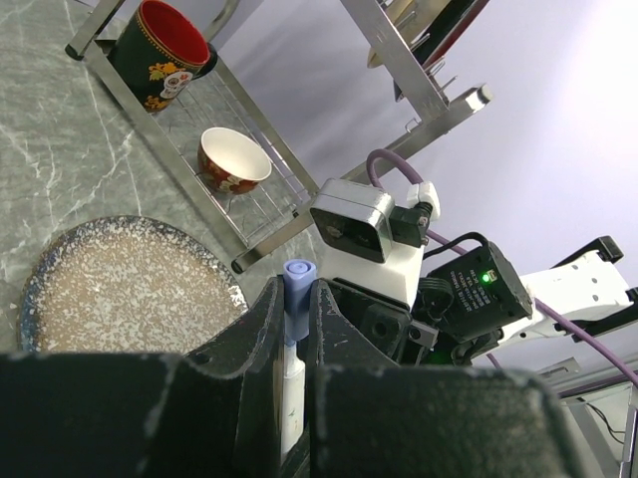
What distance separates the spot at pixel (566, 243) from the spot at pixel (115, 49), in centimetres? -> I'd say 82.0 cm.
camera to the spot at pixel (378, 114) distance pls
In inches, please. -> Around 31.7 in.
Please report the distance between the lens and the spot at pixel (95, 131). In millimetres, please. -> The depth is 510 mm.
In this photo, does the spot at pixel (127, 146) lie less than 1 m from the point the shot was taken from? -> Yes.
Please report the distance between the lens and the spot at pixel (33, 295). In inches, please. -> The spot at pixel (33, 295) sits about 13.4 in away.
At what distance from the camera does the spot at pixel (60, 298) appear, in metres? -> 0.363 m or so.
